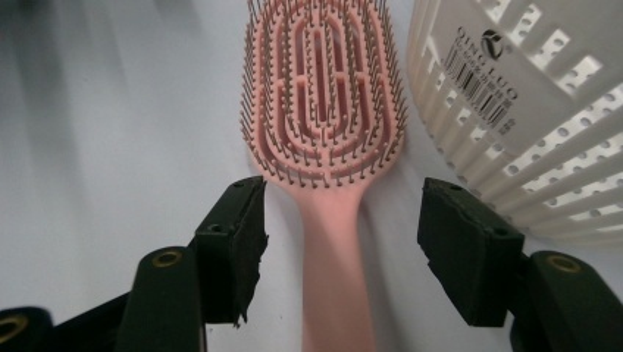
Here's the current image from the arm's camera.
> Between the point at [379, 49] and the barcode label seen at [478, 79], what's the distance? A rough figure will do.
3 inches
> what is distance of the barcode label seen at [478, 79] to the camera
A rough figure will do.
4 inches
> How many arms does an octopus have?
Eight
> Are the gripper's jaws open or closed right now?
The jaws are open, with a gap between them.
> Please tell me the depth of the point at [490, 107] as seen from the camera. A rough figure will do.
4 inches
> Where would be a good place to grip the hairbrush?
By its smooth handle
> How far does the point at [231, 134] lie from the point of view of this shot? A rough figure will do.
6 inches
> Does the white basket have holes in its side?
Yes, it does
